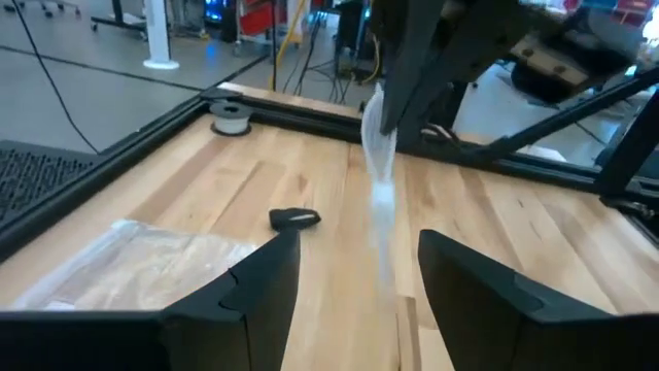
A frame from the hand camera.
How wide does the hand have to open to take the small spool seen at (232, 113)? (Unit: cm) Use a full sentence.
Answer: To grasp the small spool seen at (232, 113), the gripper must open about 5.2 cm.
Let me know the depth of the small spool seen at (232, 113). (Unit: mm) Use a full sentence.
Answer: The estimated depth of the small spool seen at (232, 113) from the camera is 547 mm.
